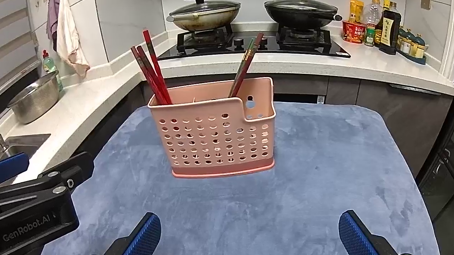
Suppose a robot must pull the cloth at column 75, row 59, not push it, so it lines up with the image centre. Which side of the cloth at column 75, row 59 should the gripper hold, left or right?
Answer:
Right
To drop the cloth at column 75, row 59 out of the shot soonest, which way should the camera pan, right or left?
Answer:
Right
